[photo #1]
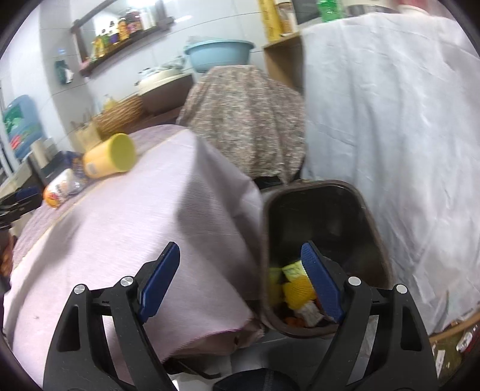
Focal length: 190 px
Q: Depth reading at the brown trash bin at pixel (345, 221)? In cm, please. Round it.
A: approximately 37 cm
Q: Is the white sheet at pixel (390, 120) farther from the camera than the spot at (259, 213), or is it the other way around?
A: the spot at (259, 213)
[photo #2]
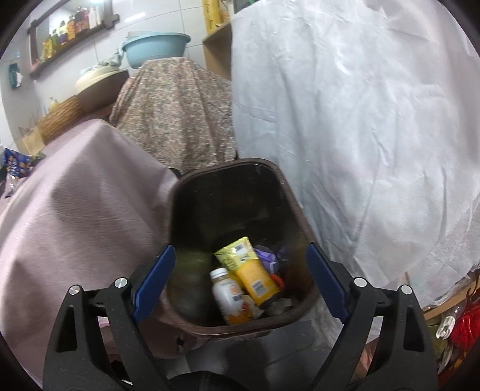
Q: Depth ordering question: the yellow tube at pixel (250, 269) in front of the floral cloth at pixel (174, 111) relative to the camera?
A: yes
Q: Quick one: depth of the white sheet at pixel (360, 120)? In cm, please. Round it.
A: approximately 16 cm
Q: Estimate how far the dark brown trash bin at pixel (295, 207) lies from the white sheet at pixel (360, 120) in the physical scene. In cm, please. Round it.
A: approximately 15 cm
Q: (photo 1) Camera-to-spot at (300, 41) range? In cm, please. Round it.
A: approximately 60 cm
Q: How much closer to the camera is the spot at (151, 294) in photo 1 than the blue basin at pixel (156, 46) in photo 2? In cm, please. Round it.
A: 48 cm
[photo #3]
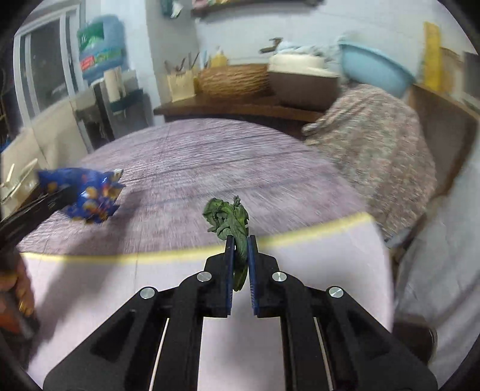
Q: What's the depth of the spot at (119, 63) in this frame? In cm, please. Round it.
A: approximately 65 cm
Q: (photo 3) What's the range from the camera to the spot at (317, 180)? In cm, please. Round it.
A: approximately 25 cm
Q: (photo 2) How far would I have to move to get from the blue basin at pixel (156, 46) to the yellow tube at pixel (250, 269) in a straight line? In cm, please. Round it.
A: approximately 91 cm
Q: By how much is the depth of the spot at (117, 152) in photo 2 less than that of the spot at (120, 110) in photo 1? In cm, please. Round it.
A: 41 cm
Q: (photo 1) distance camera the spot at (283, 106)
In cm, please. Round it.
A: approximately 76 cm
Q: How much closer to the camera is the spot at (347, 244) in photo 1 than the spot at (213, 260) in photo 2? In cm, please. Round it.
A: 10 cm
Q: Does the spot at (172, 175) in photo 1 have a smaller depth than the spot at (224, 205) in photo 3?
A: no
